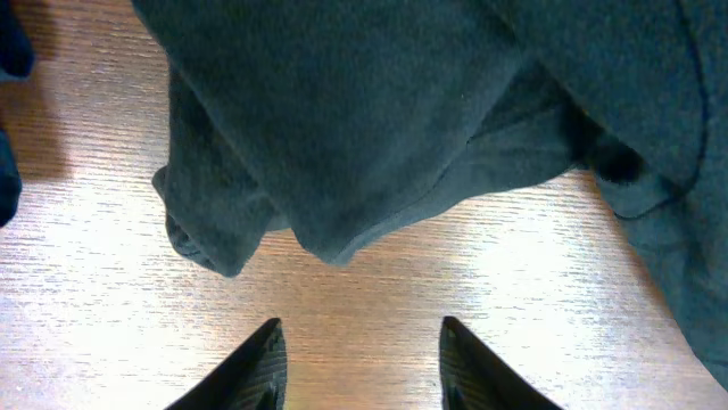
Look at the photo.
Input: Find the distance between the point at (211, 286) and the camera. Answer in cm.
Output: approximately 16.3 cm
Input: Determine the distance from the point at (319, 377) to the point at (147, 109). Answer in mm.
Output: approximately 149 mm
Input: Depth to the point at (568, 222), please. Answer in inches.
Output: approximately 6.0 in
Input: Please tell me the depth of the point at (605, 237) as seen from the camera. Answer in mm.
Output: approximately 156 mm
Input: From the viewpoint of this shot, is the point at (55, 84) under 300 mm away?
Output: yes
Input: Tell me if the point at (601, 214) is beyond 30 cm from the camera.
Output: no
